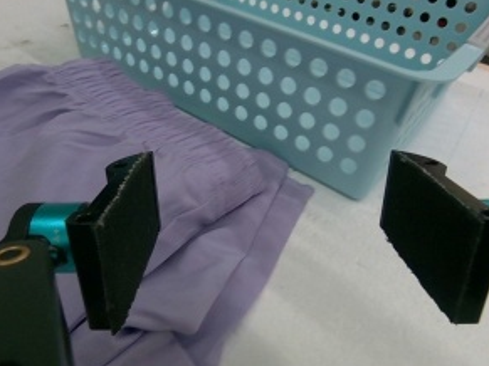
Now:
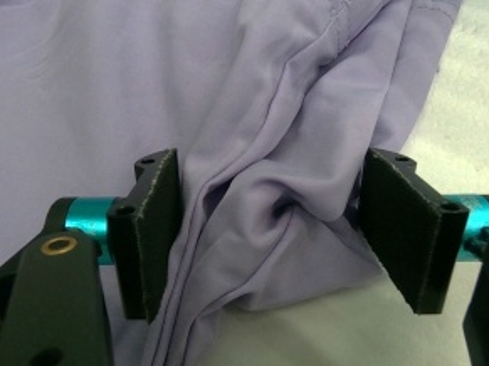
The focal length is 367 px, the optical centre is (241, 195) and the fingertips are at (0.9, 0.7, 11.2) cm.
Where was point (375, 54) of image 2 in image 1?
[240, 230]
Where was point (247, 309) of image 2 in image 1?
out of view
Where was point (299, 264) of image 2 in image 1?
out of view
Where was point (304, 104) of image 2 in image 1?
[184, 250]
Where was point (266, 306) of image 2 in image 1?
out of view
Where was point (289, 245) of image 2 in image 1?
[139, 351]
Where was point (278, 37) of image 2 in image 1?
[172, 199]
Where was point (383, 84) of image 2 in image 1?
[242, 251]
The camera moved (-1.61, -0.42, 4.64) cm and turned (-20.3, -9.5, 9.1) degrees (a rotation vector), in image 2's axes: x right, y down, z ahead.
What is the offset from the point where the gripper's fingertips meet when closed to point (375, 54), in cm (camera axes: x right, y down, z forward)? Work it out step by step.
Same point in image 1: (240, 230)
Lens distortion: small
Without the rotation = (240, 230) rotated by (20.3, 9.5, -9.1) degrees = (298, 92)
Disparity in x = 298 − 375 = -77 px
Pixels from centre = 298 − 241 = 57 px
Depth = (focal length × move right − pixels from centre × move ahead) ÷ disparity = (367 × (-1.61) − 57 × 4.64) ÷ (-77) = (-590.87 − 264.48) ÷ (-77) = -855.35 ÷ (-77) = 11.1 cm
Right of the camera = (x − centre x) × depth ÷ focal length = (375 − 241) × 11.1 ÷ 367 = 4.1 cm
Down from the camera = (y − centre y) × depth ÷ focal length = (54 − 195) × 11.1 ÷ 367 = -4.3 cm
From the fingertips = (right, down, depth) − fingertips = (4.1, -4.3, 11.1) − (0.9, 0.7, 11.2) = (3.2, -5.0, -0.1) cm
Would the fingertips close on that exact spot? no
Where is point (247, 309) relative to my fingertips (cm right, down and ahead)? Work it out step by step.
Same point in image 1: out of view, so can't triangulate
Estimated depth ≈ 9.6 cm
Right of the camera = (x − centre x) × depth ÷ focal length = (247 − 241) × 9.6 ÷ 367 = 0.2 cm
Down from the camera = (y − centre y) × depth ÷ focal length = (309 − 195) × 9.6 ÷ 367 = 3.0 cm
From the fingertips = (right, down, depth) − fingertips = (0.2, 3.0, 9.6) − (0.9, 0.7, 11.2) = (-0.7, 2.3, -1.6) cm
Would the fingertips close on that exact spot? maybe
